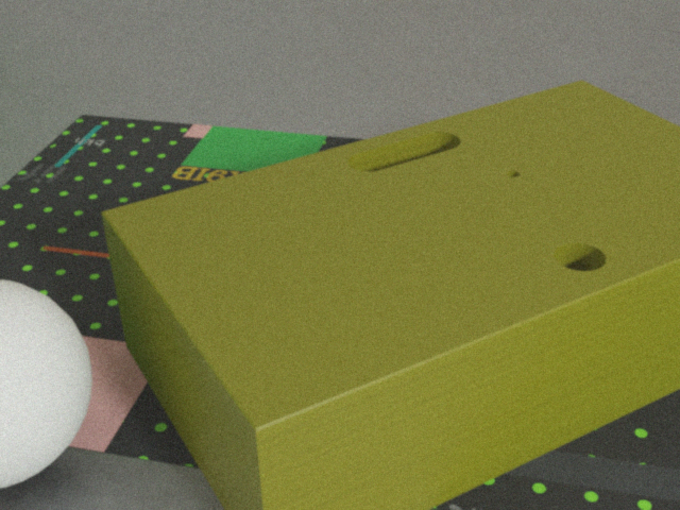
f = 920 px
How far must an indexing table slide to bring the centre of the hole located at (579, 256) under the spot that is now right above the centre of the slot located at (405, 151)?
Approximately 7.9 centimeters.
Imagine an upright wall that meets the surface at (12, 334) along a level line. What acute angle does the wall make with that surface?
Approximately 54 degrees.
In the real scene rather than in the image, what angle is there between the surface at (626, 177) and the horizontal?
Approximately 0 degrees.
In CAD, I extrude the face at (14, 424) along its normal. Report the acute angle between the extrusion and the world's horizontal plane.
Approximately 13 degrees.
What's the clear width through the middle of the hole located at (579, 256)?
Approximately 1.4 centimeters.
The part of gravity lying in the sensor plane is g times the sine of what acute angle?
Approximately 57 degrees.
